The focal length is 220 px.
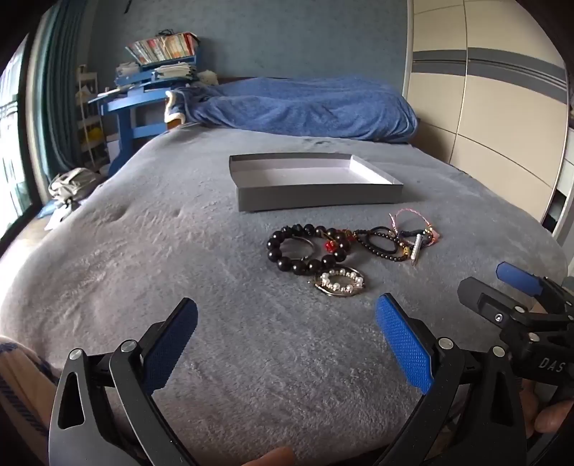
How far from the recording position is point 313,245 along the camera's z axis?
0.249 m

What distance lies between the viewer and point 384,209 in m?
0.341

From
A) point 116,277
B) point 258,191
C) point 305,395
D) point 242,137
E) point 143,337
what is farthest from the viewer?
point 242,137

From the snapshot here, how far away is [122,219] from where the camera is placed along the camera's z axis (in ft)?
0.862

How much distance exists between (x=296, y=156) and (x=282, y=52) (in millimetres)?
1657

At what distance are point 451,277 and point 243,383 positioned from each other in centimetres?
24.5

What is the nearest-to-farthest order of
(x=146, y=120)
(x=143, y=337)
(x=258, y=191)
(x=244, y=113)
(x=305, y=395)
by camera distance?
1. (x=143, y=337)
2. (x=305, y=395)
3. (x=258, y=191)
4. (x=244, y=113)
5. (x=146, y=120)

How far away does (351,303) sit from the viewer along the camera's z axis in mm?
179

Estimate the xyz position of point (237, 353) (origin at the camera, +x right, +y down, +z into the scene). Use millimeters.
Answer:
(-34, 80, 135)

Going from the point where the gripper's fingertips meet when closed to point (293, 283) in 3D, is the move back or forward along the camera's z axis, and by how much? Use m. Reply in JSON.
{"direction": "forward", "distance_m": 0.067}

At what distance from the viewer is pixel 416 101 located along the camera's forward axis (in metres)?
1.502

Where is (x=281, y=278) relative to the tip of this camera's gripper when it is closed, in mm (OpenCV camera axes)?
(-5, 3, 72)

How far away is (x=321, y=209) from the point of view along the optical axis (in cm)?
32.3

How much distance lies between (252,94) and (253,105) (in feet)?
0.664

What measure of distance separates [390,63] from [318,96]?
1.269 meters

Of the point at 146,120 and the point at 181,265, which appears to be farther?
the point at 146,120

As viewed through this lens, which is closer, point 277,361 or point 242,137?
point 277,361

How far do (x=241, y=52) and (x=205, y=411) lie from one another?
2079 millimetres

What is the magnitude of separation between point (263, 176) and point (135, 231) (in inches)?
10.23

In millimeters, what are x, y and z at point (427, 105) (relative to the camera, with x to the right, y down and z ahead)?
(1224, -1150, 1383)

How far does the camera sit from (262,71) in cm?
146.0

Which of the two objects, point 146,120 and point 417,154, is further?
point 146,120

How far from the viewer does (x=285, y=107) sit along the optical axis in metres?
0.988

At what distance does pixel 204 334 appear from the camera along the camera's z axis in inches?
5.67

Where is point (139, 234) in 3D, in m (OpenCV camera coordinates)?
(-0.188, -0.003, 0.238)

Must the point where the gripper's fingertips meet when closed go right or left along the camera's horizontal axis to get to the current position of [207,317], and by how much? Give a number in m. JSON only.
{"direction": "left", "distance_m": 0.062}

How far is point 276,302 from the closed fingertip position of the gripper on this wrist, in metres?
0.051
